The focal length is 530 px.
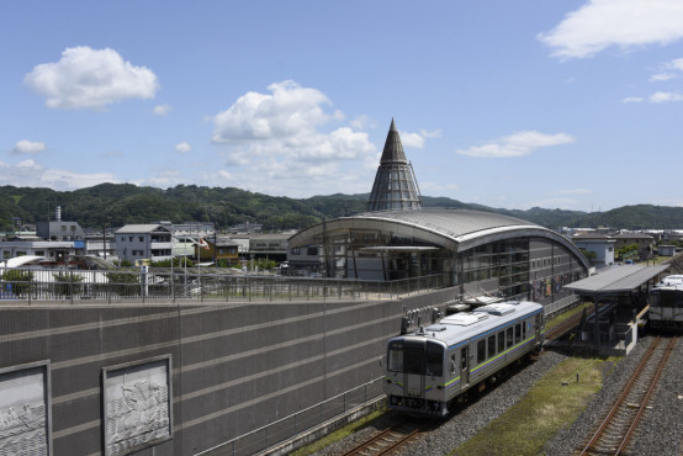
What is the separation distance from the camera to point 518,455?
19.7m

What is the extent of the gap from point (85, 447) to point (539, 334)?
27920 millimetres

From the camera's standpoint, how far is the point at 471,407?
25191 millimetres

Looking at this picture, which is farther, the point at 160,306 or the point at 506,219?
the point at 506,219

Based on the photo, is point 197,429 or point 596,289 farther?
point 596,289

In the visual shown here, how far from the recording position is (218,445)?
741 inches

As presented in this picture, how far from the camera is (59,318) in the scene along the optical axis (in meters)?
14.5

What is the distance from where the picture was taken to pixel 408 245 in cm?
3900

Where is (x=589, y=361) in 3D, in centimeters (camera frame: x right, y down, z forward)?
(1605, 866, 3429)

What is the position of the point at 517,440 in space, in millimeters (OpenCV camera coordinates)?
(6977, 8454, 21044)

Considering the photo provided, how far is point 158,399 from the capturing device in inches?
675

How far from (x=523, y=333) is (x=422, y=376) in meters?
11.1

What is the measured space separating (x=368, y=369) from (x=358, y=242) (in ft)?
47.6

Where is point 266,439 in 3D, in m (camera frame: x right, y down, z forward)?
(-2.85, 8.07, 20.08)

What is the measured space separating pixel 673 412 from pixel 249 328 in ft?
64.0

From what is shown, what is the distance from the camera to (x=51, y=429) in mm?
14187

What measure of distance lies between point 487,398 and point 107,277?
61.7 feet

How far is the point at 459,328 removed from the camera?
2466 cm

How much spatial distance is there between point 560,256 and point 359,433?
48.1m

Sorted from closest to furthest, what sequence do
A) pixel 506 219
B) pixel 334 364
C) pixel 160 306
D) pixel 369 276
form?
1. pixel 160 306
2. pixel 334 364
3. pixel 369 276
4. pixel 506 219

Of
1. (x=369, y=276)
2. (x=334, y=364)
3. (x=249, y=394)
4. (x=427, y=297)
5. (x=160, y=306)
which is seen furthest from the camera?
(x=369, y=276)

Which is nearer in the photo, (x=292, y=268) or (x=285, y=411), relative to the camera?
(x=285, y=411)

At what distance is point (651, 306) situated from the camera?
43.1 m
